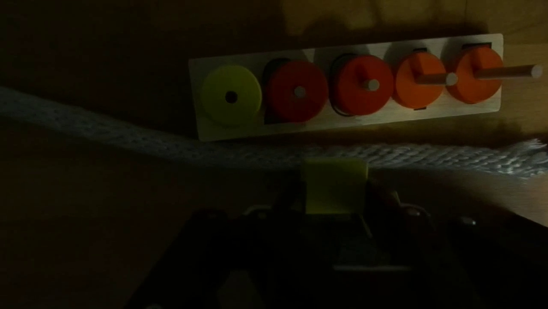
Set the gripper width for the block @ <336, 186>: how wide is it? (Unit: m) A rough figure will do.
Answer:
0.03 meters
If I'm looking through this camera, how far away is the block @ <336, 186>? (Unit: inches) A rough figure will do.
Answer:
6 inches
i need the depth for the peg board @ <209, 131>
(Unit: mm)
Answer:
208 millimeters
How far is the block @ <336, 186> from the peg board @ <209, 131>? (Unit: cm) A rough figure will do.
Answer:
9 centimeters
